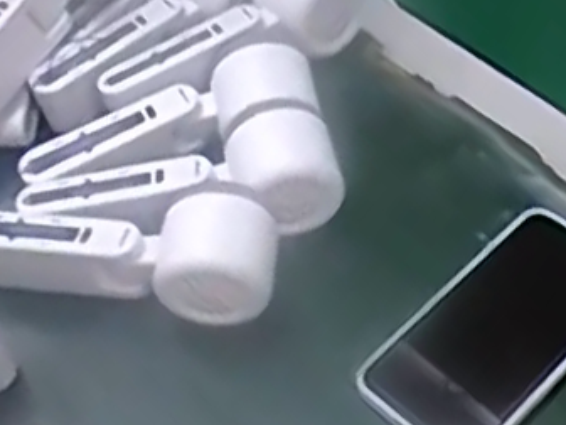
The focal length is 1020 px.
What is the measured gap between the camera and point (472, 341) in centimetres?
48.6

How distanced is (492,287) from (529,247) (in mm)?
33

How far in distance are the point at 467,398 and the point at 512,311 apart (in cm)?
5.2

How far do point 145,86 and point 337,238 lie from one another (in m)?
0.137

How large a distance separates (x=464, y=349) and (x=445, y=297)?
30 millimetres

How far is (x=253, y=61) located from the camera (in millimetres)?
562

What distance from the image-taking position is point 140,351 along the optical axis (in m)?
0.514

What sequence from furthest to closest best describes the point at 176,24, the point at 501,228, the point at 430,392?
the point at 176,24, the point at 501,228, the point at 430,392

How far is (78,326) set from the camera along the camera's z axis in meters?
0.529

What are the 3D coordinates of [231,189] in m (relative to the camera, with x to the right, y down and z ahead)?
(-0.025, -0.011, 0.510)

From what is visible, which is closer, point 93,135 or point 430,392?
point 430,392

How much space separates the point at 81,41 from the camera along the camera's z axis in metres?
0.594

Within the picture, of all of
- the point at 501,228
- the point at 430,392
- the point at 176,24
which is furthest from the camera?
the point at 176,24

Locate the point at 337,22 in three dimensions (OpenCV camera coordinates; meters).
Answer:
(0.033, -0.115, 0.617)

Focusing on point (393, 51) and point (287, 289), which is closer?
point (287, 289)

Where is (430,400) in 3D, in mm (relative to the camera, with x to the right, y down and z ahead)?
(69, 87, 472)

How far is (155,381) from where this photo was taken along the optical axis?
0.503 metres

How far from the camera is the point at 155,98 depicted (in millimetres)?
559

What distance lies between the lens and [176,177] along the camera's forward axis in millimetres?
529

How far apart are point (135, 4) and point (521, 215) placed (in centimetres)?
26.1

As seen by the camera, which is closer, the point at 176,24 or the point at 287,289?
the point at 287,289

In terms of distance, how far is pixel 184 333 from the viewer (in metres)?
0.513

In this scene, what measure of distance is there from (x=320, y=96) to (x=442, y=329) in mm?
163
